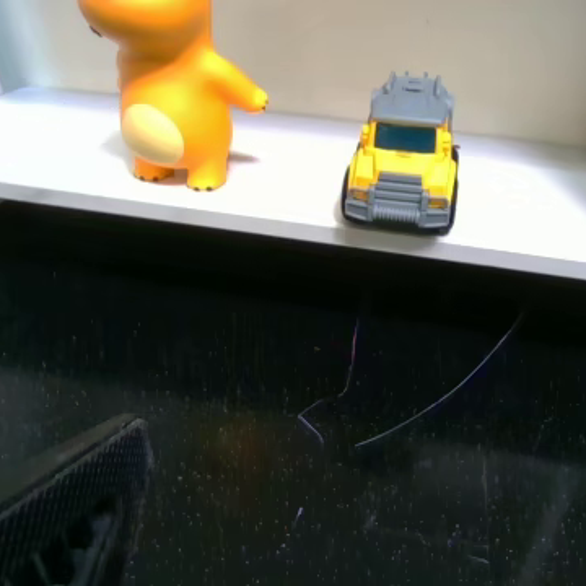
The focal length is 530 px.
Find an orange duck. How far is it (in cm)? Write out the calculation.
Pixel: (171, 82)
Opposite edges: (119, 104), (235, 66)
Size in the image = √((235 - 119)² + (104 - 66)²) = 122 px
Actual size ≈ 7.2 cm
Depth = focal length · actual size / size in the image = 530 · 7.2 / 122 = 31.3 cm
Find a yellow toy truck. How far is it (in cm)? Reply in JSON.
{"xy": [407, 150], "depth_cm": 27.8}
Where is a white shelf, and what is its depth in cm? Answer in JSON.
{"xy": [547, 227], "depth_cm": 32.1}
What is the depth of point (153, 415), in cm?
30.2
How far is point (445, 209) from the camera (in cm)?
27.8
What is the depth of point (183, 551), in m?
0.24
